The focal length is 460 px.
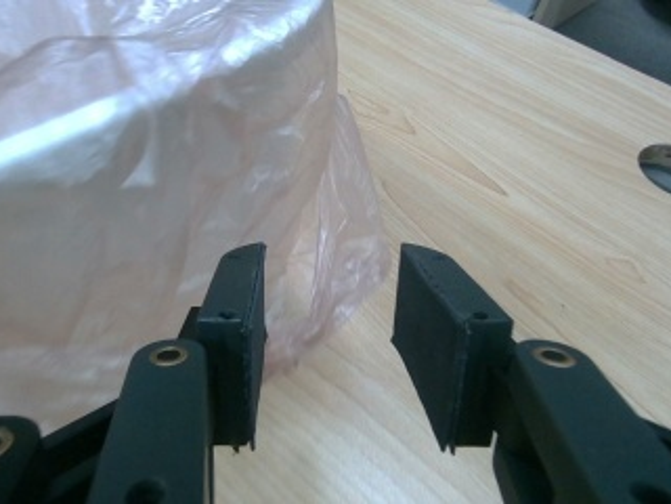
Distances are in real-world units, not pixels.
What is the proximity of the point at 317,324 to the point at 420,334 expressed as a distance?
0.447 feet

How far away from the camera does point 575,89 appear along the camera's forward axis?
1.166 feet

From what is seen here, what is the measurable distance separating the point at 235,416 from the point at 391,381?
0.148 m

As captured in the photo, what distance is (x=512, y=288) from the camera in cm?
25.0

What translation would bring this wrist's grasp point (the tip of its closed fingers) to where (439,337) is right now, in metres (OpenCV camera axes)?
(0.020, 0.007, -0.029)

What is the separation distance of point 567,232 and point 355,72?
0.606 feet

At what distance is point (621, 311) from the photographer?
0.249 meters

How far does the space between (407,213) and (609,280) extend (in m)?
0.112

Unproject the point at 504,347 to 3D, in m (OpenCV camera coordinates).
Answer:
(0.027, 0.016, 0.077)

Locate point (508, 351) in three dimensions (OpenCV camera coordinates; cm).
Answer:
(2.8, 1.6, 7.6)

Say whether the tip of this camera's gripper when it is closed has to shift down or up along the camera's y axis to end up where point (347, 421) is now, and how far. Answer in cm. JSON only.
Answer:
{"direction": "down", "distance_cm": 6.6}

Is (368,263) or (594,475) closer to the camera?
(594,475)

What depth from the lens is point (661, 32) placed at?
5.188ft

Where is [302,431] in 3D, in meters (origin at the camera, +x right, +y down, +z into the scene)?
(-0.015, 0.078, 0.197)

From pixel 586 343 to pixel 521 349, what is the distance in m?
0.191

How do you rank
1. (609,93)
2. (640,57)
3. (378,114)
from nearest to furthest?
(378,114) < (609,93) < (640,57)

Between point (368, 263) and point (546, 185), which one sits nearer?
point (368, 263)

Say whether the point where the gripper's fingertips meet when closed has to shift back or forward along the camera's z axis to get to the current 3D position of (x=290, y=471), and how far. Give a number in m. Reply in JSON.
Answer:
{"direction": "forward", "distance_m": 0.074}

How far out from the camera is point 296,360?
0.703 feet

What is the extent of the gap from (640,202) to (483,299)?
267 mm

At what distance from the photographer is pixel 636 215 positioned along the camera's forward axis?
28.8cm

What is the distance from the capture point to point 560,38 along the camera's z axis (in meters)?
0.392

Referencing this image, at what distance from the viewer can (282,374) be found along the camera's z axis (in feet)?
0.688

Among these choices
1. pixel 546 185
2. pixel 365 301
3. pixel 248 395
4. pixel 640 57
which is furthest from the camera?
pixel 640 57

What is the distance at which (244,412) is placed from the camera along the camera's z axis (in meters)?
0.075

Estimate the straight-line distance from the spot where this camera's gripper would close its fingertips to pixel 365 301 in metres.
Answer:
0.125

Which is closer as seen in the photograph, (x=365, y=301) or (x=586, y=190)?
(x=365, y=301)
